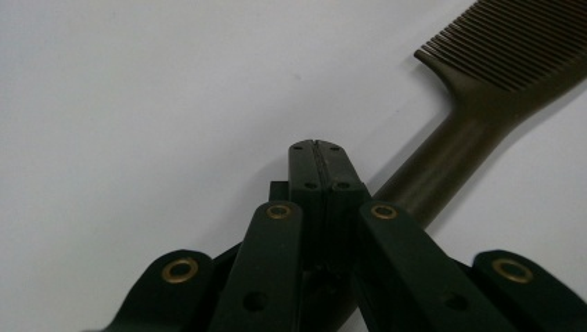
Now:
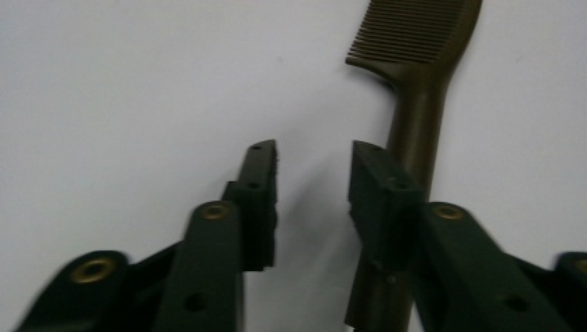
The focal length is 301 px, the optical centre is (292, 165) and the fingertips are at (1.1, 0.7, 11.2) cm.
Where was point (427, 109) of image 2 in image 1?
[473, 142]
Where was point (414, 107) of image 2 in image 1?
[458, 130]
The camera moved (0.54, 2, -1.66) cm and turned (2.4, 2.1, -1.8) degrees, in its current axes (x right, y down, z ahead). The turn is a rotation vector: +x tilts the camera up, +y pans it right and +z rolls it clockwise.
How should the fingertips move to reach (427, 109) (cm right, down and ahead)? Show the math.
Match in image 1: (473, 142)
Lens distortion: small
Without the rotation = (473, 142) rotated by (-2.4, -2.1, 1.8) degrees = (458, 160)
Shift in y = 160 - 109 = 51 px
Pixels from centre = 160 - 165 = -5 px
Depth = (focal length * move down - pixels from centre * move ahead) / shift = (301 * 2 - (-5) * (-1.66)) / 51 = (602 - 8.3) / 51 = 593.7 / 51 = 11.6 cm
Right of the camera = (x - centre x) * depth / focal length = (427 - 292) * 11.6 / 301 = 5.2 cm
Down from the camera = (y - centre y) * depth / focal length = (109 - 165) * 11.6 / 301 = -2.2 cm
Offset = (right, down, depth) - fingertips = (5.2, -2.2, 11.6) - (1.1, 0.7, 11.2) = (4.1, -2.9, 0.4) cm
Is that point where the fingertips would close? no
